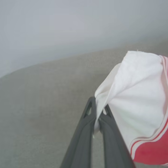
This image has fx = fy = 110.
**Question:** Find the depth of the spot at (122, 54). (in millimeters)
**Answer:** 310 millimeters

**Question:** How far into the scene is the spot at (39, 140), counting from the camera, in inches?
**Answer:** 9.7 inches

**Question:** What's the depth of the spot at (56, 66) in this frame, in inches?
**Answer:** 12.7 inches

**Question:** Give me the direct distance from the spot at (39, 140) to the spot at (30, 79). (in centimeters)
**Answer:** 15.3 centimeters

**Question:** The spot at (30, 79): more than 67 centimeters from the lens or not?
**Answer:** No

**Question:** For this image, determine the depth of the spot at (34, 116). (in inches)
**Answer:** 10.6 inches

